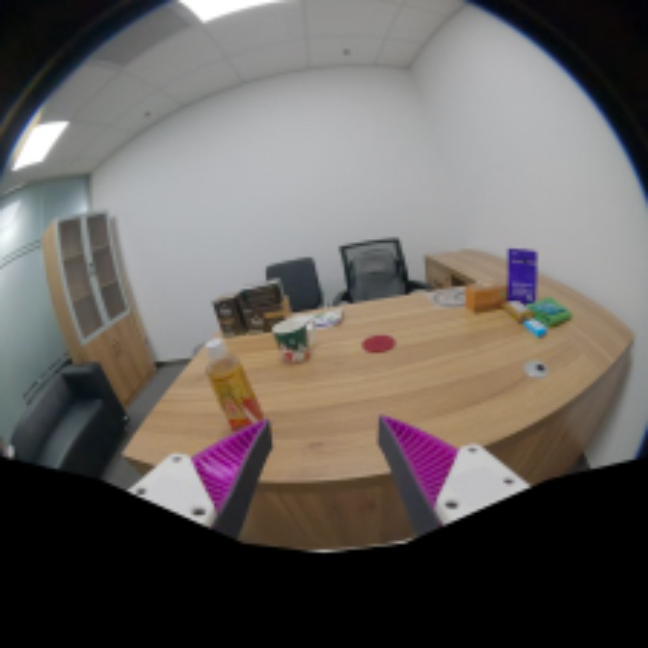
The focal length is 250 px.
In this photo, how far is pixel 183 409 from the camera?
522mm

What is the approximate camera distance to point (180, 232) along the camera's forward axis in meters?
1.799

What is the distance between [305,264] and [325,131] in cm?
109.5

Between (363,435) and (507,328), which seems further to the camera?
(507,328)

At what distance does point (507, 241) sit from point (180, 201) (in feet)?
8.128

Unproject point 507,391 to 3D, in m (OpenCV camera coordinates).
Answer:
(0.357, 0.136, 0.385)

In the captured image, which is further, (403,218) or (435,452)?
(403,218)

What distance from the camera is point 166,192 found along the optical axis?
5.393 ft

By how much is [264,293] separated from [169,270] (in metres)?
1.663

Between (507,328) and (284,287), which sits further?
(284,287)

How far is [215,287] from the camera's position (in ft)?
6.550

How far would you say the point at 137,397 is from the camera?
1830 mm

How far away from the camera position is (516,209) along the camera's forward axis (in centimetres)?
102.5

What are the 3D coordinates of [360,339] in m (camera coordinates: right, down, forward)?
(0.098, 0.049, 0.711)

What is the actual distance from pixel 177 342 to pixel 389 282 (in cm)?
202.0

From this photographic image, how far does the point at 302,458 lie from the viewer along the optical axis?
0.364 m

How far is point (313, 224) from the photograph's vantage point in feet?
6.001

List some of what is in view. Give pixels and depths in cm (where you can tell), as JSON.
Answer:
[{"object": "large oval wooden table", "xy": [435, 391], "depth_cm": 45.2}, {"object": "small yellow-orange container", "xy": [516, 308], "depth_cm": 61.9}, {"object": "wooden cabinet", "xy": [96, 284]}]
